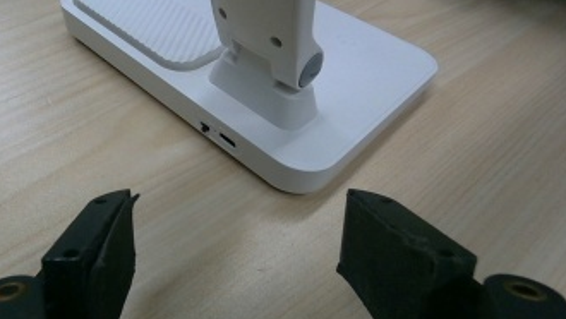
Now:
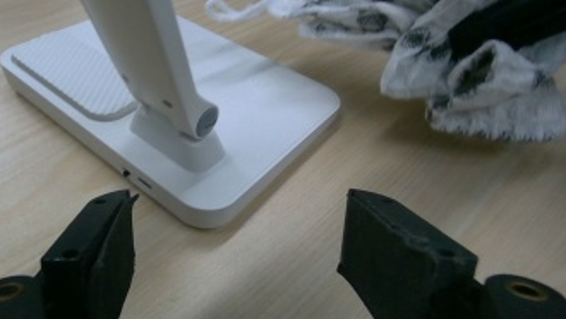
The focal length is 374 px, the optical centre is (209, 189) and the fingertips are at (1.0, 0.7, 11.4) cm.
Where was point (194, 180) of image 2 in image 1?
[287, 138]
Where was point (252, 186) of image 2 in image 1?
[352, 148]
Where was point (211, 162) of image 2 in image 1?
[305, 119]
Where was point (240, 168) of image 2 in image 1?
[337, 129]
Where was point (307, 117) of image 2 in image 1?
[405, 79]
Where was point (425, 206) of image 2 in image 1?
[540, 185]
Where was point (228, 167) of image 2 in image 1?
[323, 126]
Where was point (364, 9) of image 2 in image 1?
out of view
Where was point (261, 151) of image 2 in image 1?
[357, 112]
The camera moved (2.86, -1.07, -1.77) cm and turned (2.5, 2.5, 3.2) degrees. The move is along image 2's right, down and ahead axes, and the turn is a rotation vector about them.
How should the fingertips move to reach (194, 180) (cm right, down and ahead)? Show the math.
In image 1: (287, 138)
Lens distortion: small
With the camera's turn undone = (287, 138) rotated by (-2.5, -2.5, -3.2) degrees = (267, 151)
Shift in x = 267 - 194 = 73 px
Pixels from centre = 267 - 209 = 58 px
Depth = (focal length * move right - pixels from centre * move ahead) / shift = (374 * 2.86 - 58 * (-1.77)) / 73 = (1069.64 - (-102.66)) / 73 = 1172.3 / 73 = 16.1 cm
Right of the camera = (x - centre x) * depth / focal length = (194 - 209) * 16.1 / 374 = -0.6 cm
Down from the camera = (y - centre y) * depth / focal length = (180 - 189) * 16.1 / 374 = -0.4 cm
From the fingertips = (right, down, depth) - fingertips = (-0.6, -0.4, 16.1) - (1.0, 0.7, 11.4) = (-1.6, -1.1, 4.7) cm
Between the fingers? no
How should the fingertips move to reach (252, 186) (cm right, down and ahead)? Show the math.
In image 1: (352, 148)
Lens distortion: small
With the camera's turn undone = (352, 148) rotated by (-2.5, -2.5, -3.2) degrees = (331, 158)
Shift in x = 331 - 252 = 79 px
Pixels from centre = 331 - 209 = 122 px
Depth = (focal length * move right - pixels from centre * move ahead) / shift = (374 * 2.86 - 122 * (-1.77)) / 79 = (1069.64 - (-215.94)) / 79 = 1285.58 / 79 = 16.3 cm
Right of the camera = (x - centre x) * depth / focal length = (252 - 209) * 16.3 / 374 = 1.9 cm
Down from the camera = (y - centre y) * depth / focal length = (186 - 189) * 16.3 / 374 = -0.1 cm
From the fingertips = (right, down, depth) - fingertips = (1.9, -0.1, 16.3) - (1.0, 0.7, 11.4) = (0.9, -0.8, 4.9) cm
Between the fingers? no
